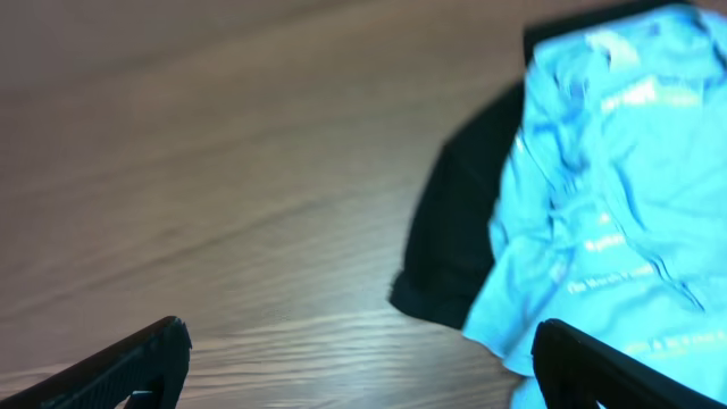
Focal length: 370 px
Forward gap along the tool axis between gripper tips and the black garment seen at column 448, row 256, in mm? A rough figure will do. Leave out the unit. 221
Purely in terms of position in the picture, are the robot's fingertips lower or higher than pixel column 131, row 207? lower
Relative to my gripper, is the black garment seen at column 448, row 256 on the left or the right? right
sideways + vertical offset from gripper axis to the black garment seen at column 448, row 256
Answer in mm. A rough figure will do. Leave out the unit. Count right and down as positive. [80, 117]
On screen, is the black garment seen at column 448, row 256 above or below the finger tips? above
